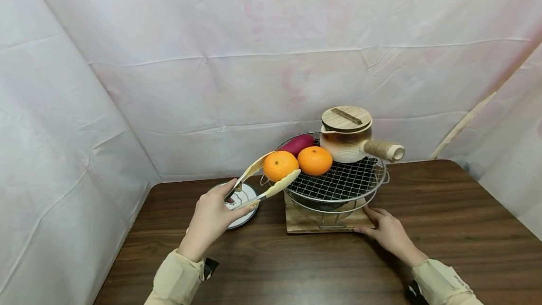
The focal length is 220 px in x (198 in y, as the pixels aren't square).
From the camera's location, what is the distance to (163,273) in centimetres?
32.4

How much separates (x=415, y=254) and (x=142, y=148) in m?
0.71

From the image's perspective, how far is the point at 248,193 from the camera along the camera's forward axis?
2.212 ft

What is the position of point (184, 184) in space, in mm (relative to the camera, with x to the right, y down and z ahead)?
(-316, 129, 798)

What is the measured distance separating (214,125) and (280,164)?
240mm

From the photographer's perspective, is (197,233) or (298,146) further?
(298,146)

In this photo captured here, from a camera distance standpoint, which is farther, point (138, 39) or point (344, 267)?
point (344, 267)

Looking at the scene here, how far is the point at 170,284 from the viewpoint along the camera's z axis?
31.3 cm

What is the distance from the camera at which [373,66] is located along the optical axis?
48.4cm

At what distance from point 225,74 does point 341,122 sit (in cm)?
27.5

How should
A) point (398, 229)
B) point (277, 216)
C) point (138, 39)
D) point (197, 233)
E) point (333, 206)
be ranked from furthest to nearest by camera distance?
point (277, 216), point (333, 206), point (398, 229), point (138, 39), point (197, 233)

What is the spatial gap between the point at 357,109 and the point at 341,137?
3.12 inches

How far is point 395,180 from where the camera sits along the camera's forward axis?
689 millimetres

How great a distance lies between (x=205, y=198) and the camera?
38.8 cm

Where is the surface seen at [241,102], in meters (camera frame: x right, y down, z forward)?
(-0.074, -0.135, 0.536)

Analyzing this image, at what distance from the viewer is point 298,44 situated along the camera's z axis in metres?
0.44

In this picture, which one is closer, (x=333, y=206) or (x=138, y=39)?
(x=138, y=39)

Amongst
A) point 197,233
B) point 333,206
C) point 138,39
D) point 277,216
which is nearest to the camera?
point 197,233

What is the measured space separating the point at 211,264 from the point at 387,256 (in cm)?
38.7

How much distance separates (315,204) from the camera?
57.3cm

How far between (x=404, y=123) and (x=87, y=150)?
2.556 feet

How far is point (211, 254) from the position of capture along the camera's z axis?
1.819 feet

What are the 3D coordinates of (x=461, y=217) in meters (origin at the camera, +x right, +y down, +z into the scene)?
(0.462, 0.176, 0.571)
